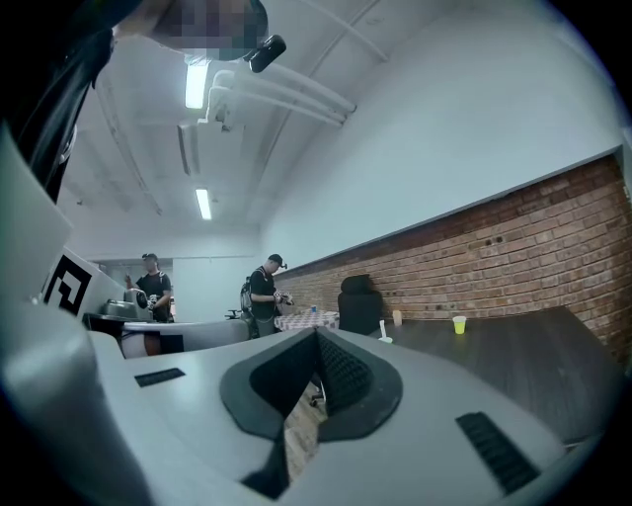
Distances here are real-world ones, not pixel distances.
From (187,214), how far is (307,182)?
3.192 m

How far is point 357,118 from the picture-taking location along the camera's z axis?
1085 millimetres

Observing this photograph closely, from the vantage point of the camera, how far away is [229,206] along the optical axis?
3.018 metres

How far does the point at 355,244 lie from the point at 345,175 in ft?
2.178

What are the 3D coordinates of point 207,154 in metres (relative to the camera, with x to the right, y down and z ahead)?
(-1.261, -1.143, 1.298)

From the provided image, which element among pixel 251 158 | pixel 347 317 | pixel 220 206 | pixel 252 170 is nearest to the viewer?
pixel 347 317

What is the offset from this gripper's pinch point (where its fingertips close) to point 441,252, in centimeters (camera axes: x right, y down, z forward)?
(79.2, -6.1, 67.1)

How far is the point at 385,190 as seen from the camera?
0.963 m

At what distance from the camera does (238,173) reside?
7.209 feet

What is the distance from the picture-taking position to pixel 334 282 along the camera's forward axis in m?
1.659

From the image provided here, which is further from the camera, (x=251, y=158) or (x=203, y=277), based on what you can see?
(x=203, y=277)

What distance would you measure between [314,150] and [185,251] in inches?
144.95

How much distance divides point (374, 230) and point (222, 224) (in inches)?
153.24

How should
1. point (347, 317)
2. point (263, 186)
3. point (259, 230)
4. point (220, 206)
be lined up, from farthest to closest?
point (259, 230) → point (220, 206) → point (263, 186) → point (347, 317)

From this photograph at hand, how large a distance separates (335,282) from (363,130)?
153.4cm

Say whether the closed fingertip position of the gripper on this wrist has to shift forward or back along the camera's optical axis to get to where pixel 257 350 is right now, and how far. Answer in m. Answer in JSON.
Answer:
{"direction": "back", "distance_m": 0.035}

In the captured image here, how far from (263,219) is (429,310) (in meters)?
3.815

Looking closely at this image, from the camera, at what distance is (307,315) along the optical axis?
1668 mm

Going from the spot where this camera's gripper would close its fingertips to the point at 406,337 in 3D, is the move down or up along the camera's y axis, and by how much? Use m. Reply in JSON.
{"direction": "down", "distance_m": 0.414}

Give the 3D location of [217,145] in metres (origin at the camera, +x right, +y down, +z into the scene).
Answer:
(-1.090, -1.183, 1.236)

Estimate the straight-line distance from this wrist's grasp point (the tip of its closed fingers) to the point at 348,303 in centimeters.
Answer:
129.6

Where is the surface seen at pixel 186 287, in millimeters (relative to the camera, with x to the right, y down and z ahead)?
(-3136, 799, 2837)

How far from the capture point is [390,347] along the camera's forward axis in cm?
7.7

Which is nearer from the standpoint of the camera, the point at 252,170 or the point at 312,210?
the point at 312,210

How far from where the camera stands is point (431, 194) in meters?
0.711

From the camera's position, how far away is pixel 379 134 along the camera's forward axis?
0.938 m

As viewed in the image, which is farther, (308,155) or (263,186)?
(263,186)
